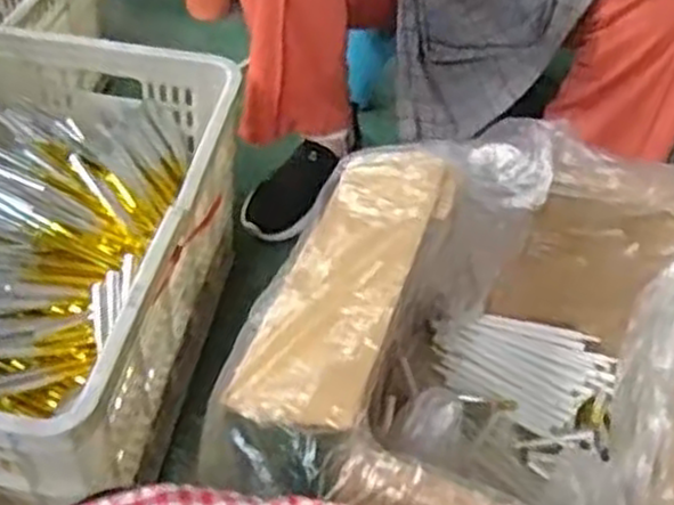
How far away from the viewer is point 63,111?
1.053 metres

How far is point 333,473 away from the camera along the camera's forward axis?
2.073 feet

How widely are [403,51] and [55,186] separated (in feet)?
1.655

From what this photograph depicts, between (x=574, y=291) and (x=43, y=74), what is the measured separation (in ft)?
2.344

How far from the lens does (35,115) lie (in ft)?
3.372

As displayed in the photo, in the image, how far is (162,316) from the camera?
32.45 inches

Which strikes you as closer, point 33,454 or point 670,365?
point 33,454

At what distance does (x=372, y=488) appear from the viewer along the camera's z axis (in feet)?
2.069

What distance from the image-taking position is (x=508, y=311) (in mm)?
1056

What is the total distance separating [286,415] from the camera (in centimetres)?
64.2

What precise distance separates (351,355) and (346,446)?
0.083 metres

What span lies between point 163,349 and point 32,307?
0.648ft

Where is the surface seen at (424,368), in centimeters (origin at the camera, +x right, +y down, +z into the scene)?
(10.4, 14.1, 102.5)

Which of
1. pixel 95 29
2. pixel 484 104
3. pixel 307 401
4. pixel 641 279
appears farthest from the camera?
pixel 95 29

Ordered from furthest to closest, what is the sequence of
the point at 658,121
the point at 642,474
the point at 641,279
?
the point at 658,121
the point at 641,279
the point at 642,474

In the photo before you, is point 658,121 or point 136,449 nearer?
point 136,449

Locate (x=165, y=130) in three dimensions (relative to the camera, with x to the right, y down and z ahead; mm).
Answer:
(-220, -156, 1042)

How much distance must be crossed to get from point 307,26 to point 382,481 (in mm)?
591

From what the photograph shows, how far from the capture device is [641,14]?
99.5cm

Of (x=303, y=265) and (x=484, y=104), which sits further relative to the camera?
(x=484, y=104)

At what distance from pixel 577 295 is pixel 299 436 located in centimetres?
49.5

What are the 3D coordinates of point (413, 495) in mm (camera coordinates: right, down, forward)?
(55, 181, 628)

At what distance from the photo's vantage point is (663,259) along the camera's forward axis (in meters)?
0.894
